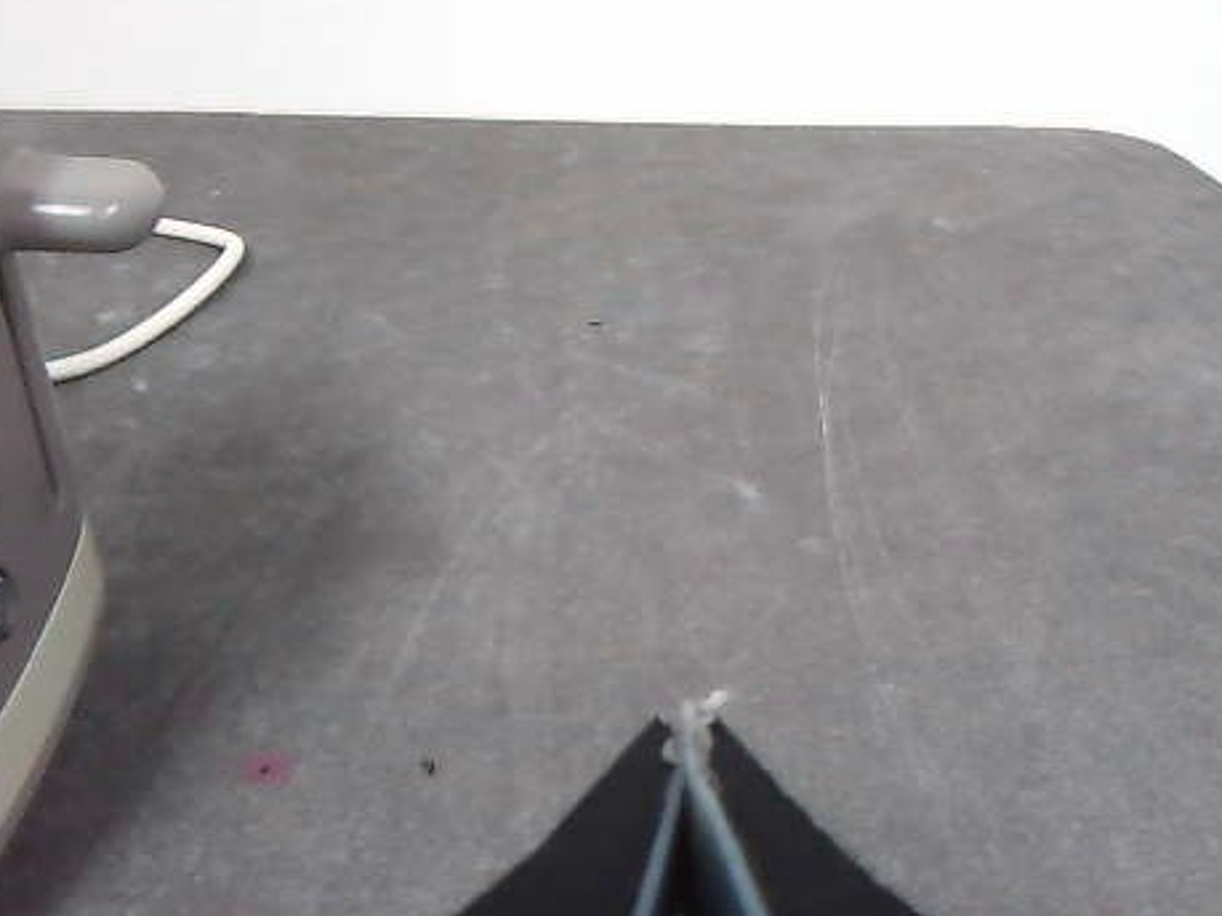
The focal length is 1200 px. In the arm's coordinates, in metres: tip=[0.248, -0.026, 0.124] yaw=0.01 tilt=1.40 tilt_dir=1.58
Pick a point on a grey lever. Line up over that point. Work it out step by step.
Grey lever: pixel (49, 201)
Spot straight below the gripper: below the picture
Offset right in the picture ≈ -0.122 m
Offset up in the picture ≈ 0.117 m
Picture right, in the arm's axes = (cos(yaw), sin(yaw)) = (cos(0.01), sin(0.01)) = (1.000, 0.010)
Picture up, in the arm's axes = (-sin(yaw), cos(yaw)) = (-0.010, 1.000)
Move = offset right × picture right + offset up × picture up = -0.122 × (1.000, 0.010) + 0.117 × (-0.010, 1.000) = (-0.123, 0.116) m
New position = tip + move = (0.248, -0.026) + (-0.123, 0.116) = (0.125, 0.090) m
Distance to move = √((-0.123)² + 0.116²) = 0.169 m
Lined up already (within 0.02 m)? 0.169 ≥ 0.02, so no
